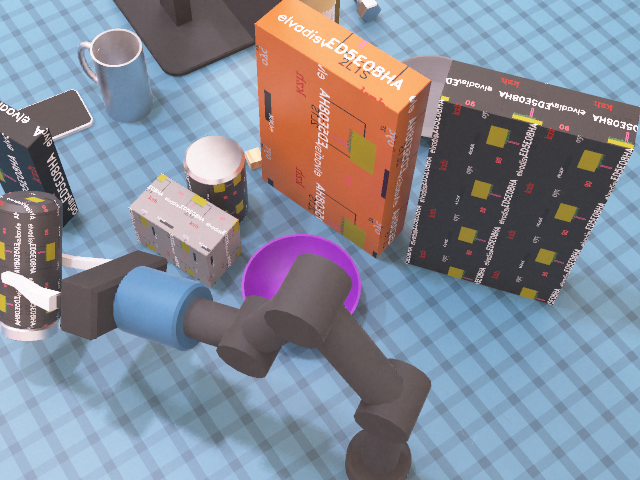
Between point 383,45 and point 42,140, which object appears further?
point 383,45

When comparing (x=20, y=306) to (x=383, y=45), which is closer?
(x=20, y=306)

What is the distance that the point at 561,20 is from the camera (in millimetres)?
1378

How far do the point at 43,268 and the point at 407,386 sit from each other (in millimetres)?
409

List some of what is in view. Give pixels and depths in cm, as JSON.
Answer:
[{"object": "jar", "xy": [30, 260], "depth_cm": 95.4}]

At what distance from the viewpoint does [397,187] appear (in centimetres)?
104.8

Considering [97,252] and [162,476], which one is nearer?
[162,476]

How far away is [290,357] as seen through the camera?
3.531 ft

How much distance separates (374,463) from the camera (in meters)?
0.943

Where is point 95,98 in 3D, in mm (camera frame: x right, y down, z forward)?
(-314, -198, 1275)

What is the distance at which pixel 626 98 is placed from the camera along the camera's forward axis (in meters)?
1.300

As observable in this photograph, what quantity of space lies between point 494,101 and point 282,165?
1.126 feet

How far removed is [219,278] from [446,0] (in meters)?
0.585

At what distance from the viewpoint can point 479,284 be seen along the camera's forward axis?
1134 mm

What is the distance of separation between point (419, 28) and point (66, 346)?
0.690m

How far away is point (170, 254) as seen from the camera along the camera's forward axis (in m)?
1.121

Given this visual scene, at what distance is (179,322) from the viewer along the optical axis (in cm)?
87.5

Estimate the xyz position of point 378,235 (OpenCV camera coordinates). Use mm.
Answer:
(71, -5, 1104)
